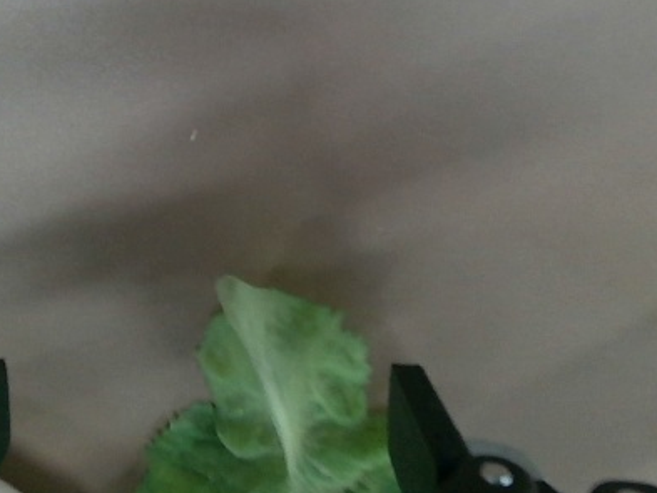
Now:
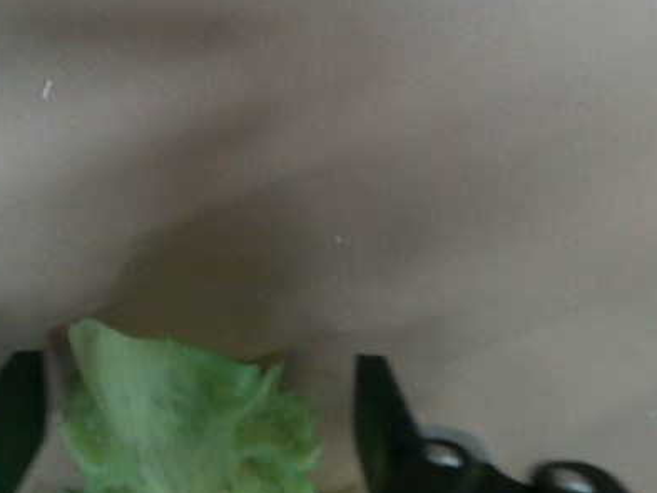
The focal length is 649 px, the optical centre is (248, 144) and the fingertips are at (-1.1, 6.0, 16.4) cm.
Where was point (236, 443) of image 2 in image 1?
[315, 361]
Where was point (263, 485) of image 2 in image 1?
[332, 392]
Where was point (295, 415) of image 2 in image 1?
[351, 343]
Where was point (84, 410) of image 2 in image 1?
[214, 340]
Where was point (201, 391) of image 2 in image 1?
[294, 323]
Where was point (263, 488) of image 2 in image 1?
[332, 394]
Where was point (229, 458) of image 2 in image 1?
[311, 372]
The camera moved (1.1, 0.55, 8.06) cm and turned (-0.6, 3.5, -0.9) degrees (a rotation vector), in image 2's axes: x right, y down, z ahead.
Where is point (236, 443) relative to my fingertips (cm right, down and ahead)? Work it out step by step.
Same point in image 1: (315, 361)
Lens distortion: small
Without the rotation = (315, 361) rotated by (0.6, -3.5, 0.9) degrees = (272, 353)
Parallax in y = 353 - 443 = -90 px
Pixels from centre = 353 - 144 = 209 px
Depth = (focal length × move down - pixels from centre × move ahead) / parallax = (649 × 0.55 - 209 × 8.06) / (-90) = (356.95 - 1684.54) / (-90) = -1327.59 / (-90) = 14.8 cm
Right of the camera = (x - centre x) × depth / focal length = (236 - 248) × 14.8 / 649 = -0.3 cm
Down from the camera = (y - centre y) × depth / focal length = (443 - 144) × 14.8 / 649 = 6.8 cm
Offset = (right, down, depth) - fingertips = (-0.3, 6.8, 14.8) - (-1.1, 6.0, 16.4) = (0.8, 0.8, -1.6) cm
Would the fingertips close on that exact spot? yes
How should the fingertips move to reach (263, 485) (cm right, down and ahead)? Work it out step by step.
Same point in image 1: (332, 392)
Lens distortion: small
Without the rotation = (332, 392) rotated by (0.6, -3.5, 0.9) degrees = (288, 384)
Parallax in y = 384 - 485 = -101 px
Pixels from centre = 384 - 144 = 240 px
Depth = (focal length × move down - pixels from centre × move ahead) / parallax = (649 × 0.55 - 240 × 8.06) / (-101) = (356.95 - 1934.4) / (-101) = -1577.45 / (-101) = 15.6 cm
Right of the camera = (x - centre x) × depth / focal length = (263 - 248) × 15.6 / 649 = 0.4 cm
Down from the camera = (y - centre y) × depth / focal length = (485 - 144) × 15.6 / 649 = 8.2 cm
Offset = (right, down, depth) - fingertips = (0.4, 8.2, 15.6) - (-1.1, 6.0, 16.4) = (1.5, 2.2, -0.8) cm
Would the fingertips close on that exact spot? no
